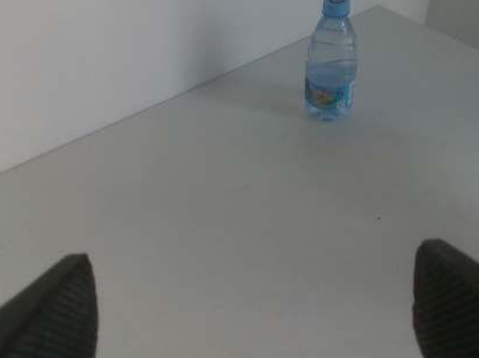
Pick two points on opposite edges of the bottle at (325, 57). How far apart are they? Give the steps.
Actual size ~ 6.2 cm
Opposite edges: (307, 57), (356, 57)
Size in pixels = 356 - 307 = 49 px
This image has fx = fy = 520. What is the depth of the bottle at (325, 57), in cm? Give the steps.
Distance from the camera = focal length * actual size / size in pixels = 520 * 6.2 / 49 = 65.8 cm
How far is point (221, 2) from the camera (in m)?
0.73
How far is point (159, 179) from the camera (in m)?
0.67
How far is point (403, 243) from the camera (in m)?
0.56
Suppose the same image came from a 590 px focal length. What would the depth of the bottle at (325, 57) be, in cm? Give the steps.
Distance from the camera = focal length * actual size / size in pixels = 590 * 6.2 / 49 = 74.7 cm
